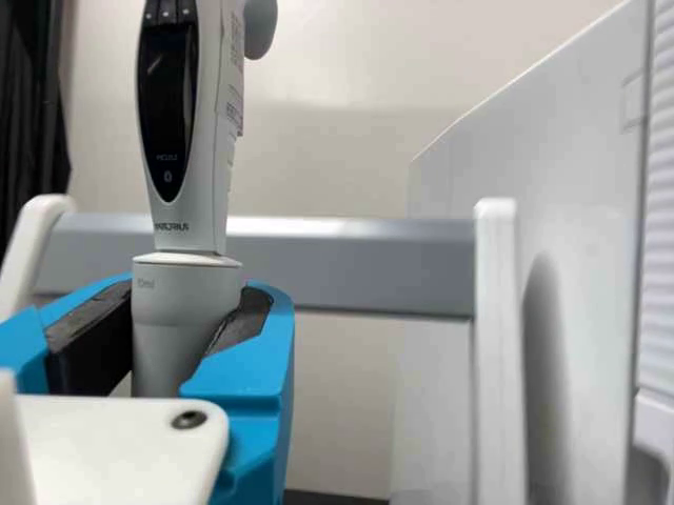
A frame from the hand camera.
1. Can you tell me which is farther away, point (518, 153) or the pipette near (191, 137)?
Point (518, 153).
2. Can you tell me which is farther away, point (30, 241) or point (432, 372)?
Point (432, 372).
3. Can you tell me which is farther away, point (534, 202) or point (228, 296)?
Point (534, 202).
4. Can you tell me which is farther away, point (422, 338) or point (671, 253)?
Point (422, 338).
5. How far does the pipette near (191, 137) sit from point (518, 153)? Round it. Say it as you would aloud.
Twenty-three centimetres.
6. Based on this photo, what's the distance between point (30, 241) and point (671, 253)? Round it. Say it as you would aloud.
Thirty-two centimetres.
